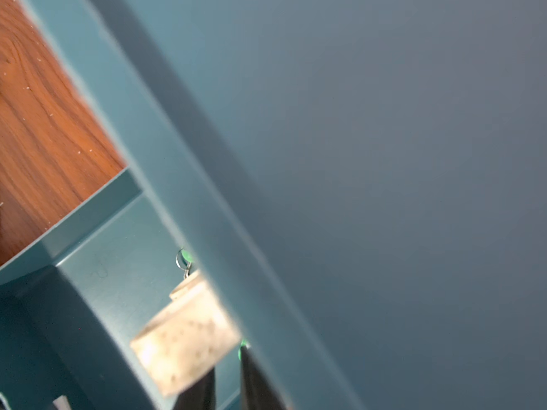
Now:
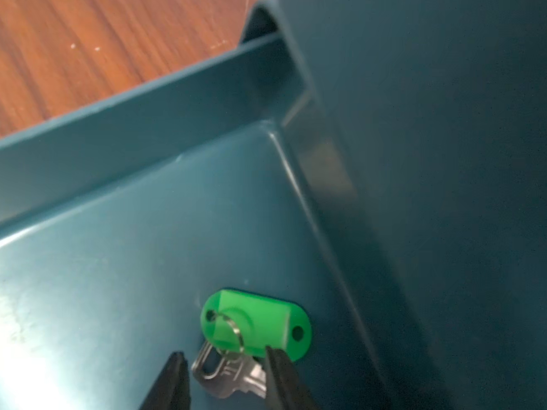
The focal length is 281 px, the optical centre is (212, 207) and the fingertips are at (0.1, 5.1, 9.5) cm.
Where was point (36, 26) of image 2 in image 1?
[61, 147]
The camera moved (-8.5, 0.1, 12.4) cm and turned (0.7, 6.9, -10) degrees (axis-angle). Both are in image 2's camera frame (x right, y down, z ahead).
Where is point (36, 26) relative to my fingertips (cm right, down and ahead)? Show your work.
Match in image 1: (61, 147)
Lens distortion: small
Corrected for the turn = (61, 147) rotated by (-0.7, -6.9, 10) degrees = (29, 116)
Disparity in y = 116 - 26 = 90 px
Pixels from centre = 116 - 207 = -91 px
Depth = (focal length * move down - pixels from centre * move ahead) / disparity = (281 * 0.1 - (-91) * 12.4) / 90 = (28.1 - (-1128.4)) / 90 = 1156.5 / 90 = 12.8 cm
Right of the camera ~ -8.0 cm
Down from the camera ~ -7.7 cm
From the fingertips = (right, down, depth) - fingertips = (-8.0, -7.7, 12.8) - (0.1, 5.1, 9.5) = (-8.1, -12.8, 3.3) cm
Is that point where the fingertips would close? no
